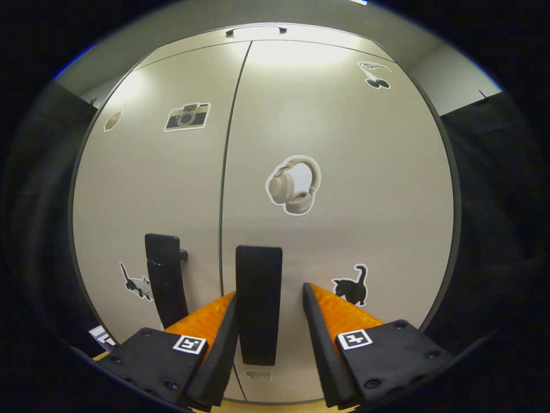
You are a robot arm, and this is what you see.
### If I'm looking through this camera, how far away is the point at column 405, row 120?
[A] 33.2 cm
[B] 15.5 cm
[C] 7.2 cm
B

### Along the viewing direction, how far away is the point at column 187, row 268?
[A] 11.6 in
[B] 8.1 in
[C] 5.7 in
C

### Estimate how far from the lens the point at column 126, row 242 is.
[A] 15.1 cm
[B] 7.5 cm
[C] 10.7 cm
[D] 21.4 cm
A

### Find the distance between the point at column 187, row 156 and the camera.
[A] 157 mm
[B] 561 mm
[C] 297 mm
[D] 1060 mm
A

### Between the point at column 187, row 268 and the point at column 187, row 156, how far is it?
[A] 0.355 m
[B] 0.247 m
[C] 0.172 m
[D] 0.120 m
D

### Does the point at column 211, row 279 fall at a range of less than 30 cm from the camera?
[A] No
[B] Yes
B

